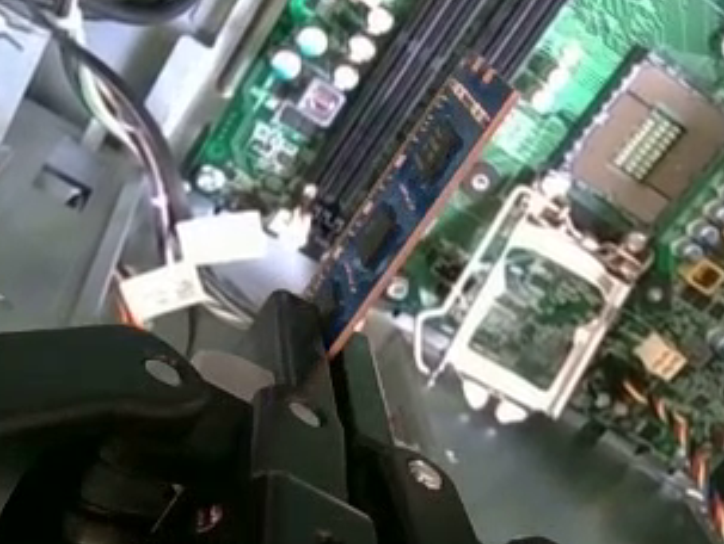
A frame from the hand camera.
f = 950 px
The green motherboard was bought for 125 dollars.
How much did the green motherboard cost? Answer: 125 dollars
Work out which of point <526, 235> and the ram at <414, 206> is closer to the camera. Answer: The ram at <414, 206> is closer.
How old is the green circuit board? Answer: Can't tell from the photo
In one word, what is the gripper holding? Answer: RAM
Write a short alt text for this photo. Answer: A black gripper holds a blue memory module above a green motherboard inside a computer case.
